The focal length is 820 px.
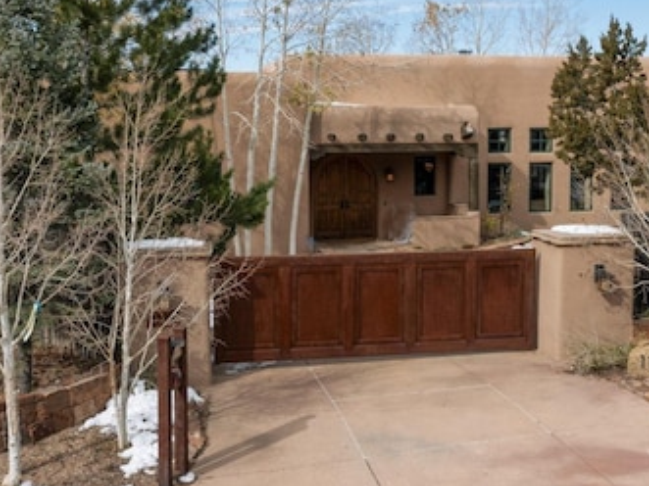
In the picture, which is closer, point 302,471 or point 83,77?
point 302,471

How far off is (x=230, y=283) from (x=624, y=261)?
515cm

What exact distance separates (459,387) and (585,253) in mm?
2547

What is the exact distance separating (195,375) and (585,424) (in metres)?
4.57

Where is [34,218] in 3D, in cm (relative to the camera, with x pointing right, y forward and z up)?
(-278, 814, 24)

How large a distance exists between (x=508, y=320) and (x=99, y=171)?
18.8ft

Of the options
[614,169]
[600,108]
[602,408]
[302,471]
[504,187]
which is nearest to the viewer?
[302,471]

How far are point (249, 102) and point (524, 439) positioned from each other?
48.9ft

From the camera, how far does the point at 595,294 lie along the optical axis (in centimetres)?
1055

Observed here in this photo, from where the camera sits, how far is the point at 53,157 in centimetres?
847

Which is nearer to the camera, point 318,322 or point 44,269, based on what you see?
point 44,269

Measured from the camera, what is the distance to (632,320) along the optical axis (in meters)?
10.8

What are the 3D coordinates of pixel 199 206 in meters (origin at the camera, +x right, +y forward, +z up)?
(-1.57, 10.48, 0.46)

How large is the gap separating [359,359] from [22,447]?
14.7 feet

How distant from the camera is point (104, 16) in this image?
32.2 ft

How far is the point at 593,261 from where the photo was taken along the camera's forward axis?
34.4 ft

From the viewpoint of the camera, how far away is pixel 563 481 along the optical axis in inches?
263

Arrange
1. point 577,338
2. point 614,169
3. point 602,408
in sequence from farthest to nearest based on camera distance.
point 614,169 → point 577,338 → point 602,408

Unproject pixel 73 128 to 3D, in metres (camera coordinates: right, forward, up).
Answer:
(-2.76, 9.30, 1.28)

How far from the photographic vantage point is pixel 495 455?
7319 mm

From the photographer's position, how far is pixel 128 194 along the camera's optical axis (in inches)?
350

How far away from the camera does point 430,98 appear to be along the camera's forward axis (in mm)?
22781

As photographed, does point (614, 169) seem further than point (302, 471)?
Yes
